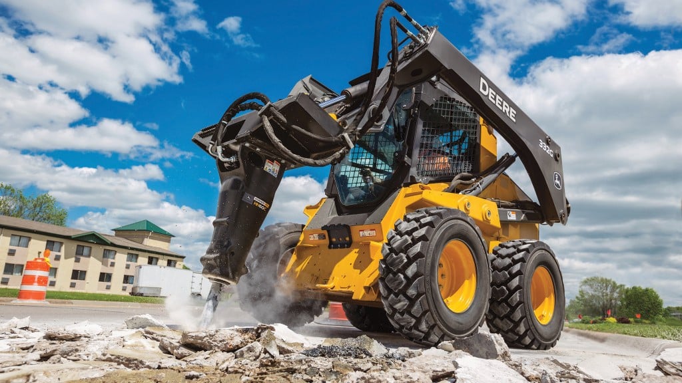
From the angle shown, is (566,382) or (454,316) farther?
(454,316)

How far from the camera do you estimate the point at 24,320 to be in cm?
419

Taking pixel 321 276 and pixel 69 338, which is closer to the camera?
pixel 69 338

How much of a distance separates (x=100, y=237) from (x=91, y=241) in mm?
786

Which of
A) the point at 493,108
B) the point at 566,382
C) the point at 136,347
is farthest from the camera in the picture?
the point at 493,108

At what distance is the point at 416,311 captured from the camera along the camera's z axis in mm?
4199

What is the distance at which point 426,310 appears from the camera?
4.25 m

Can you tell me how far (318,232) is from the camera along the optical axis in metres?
5.73

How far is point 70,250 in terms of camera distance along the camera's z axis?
124 ft

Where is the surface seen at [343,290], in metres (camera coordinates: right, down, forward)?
(0.02, 1.04, 4.98)

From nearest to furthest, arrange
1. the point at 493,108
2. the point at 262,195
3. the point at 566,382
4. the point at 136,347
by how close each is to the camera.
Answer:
1. the point at 566,382
2. the point at 136,347
3. the point at 262,195
4. the point at 493,108

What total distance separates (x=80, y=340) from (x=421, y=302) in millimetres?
2720

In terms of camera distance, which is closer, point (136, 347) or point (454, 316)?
point (136, 347)

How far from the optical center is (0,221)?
111 feet

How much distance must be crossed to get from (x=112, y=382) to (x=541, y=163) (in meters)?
6.04

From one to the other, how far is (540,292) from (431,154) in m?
2.46

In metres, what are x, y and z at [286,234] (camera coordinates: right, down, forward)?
(-0.68, 0.53, 5.93)

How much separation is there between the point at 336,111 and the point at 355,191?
4.69ft

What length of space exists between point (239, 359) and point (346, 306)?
4659 mm

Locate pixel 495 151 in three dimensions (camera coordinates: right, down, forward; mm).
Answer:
(2229, -573, 6906)

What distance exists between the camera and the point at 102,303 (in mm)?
14680

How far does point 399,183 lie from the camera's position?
18.5 feet

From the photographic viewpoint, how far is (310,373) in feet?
8.82
